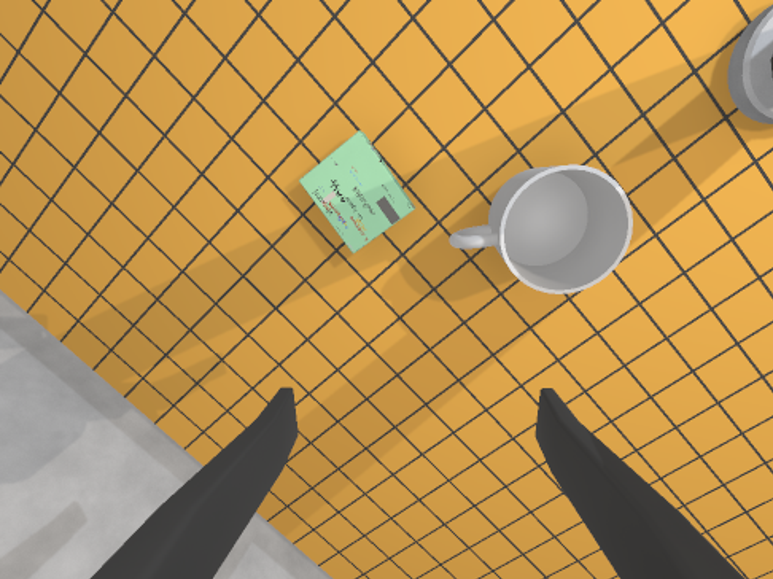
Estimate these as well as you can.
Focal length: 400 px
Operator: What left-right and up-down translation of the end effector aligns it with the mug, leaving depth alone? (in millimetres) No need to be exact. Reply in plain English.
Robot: Shift it 129 millimetres right and 31 millimetres up.
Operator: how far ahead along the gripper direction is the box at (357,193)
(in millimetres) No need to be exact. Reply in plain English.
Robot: 241 millimetres from the fingertips.
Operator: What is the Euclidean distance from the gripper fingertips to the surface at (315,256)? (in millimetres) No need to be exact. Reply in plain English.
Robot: Looks like 284 millimetres.
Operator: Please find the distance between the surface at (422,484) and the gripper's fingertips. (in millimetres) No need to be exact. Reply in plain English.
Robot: roughly 369 millimetres
